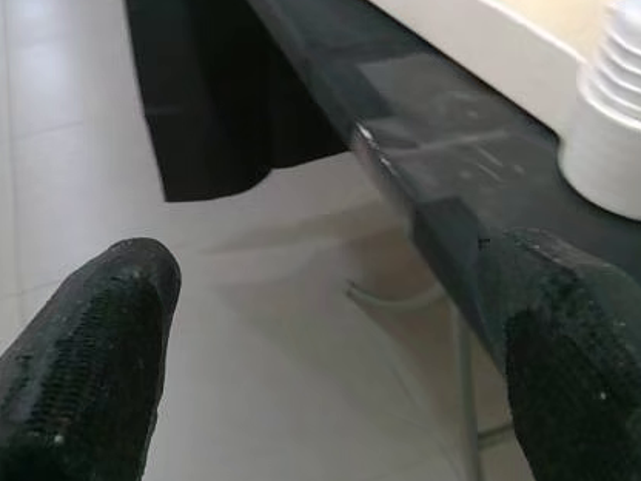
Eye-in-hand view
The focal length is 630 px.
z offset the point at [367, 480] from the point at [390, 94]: 56.0 cm
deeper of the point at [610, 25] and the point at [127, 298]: the point at [610, 25]
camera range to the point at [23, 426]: 6.1 cm
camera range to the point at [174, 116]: 86.0 cm
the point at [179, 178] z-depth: 95.1 cm
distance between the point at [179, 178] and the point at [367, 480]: 51.0 cm
